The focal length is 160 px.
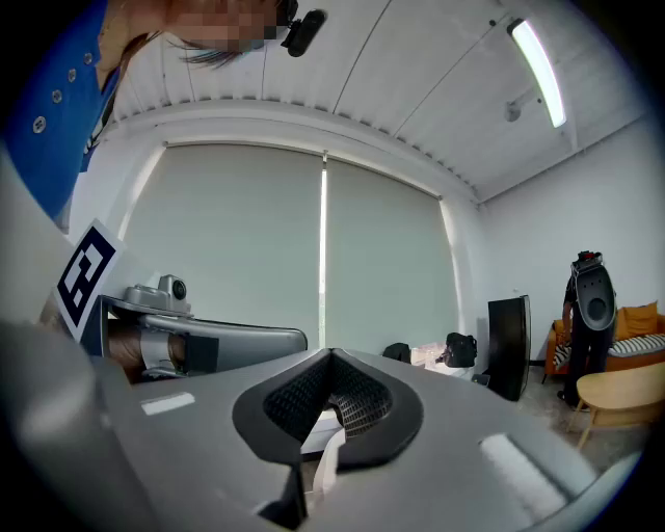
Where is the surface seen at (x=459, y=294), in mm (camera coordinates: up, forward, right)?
(-310, 1677, 1615)

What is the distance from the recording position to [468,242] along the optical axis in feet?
5.48

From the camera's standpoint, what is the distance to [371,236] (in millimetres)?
1382

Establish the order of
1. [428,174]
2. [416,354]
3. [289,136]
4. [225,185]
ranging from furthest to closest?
[428,174] → [416,354] → [289,136] → [225,185]

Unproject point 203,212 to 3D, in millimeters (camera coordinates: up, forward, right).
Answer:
(438, 958, -982)

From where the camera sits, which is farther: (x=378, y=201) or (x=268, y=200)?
(x=378, y=201)

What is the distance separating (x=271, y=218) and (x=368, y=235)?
82.6 cm

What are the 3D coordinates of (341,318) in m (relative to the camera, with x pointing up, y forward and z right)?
(-0.359, 1.141, 0.064)

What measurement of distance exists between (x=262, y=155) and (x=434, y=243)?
2.10 m

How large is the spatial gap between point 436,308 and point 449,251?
32.16 inches

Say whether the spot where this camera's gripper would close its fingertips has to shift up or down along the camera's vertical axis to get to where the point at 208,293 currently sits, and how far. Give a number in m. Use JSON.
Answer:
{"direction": "down", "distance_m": 0.102}

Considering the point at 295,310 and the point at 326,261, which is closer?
the point at 295,310

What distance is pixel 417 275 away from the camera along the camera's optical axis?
1487mm

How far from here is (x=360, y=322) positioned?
1.18 m

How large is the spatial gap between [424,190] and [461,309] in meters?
1.64

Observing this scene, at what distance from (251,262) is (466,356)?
219.5 centimetres

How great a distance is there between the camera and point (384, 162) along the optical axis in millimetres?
1532

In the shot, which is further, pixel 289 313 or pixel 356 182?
pixel 356 182

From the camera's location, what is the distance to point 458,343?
1360 millimetres

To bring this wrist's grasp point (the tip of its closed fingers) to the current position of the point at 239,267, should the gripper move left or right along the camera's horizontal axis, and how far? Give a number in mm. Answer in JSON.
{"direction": "left", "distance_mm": 631}

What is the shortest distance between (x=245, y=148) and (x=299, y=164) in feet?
1.84

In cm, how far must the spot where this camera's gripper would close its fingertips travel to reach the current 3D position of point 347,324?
110.4

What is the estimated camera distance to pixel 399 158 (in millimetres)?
1517

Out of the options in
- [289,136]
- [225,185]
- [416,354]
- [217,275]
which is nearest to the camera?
[217,275]

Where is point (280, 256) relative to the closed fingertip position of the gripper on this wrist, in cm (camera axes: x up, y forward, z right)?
(15.4, 98.7, -37.0)

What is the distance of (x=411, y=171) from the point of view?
5.388 feet

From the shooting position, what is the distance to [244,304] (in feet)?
3.13
